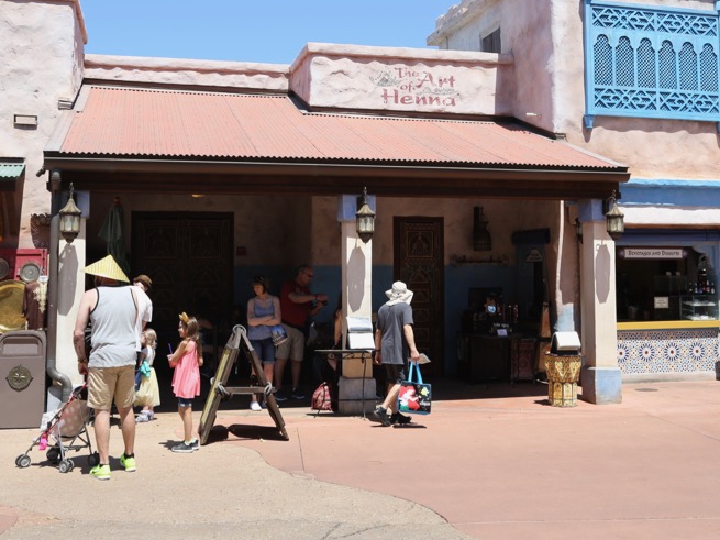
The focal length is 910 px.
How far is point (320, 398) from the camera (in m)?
10.94
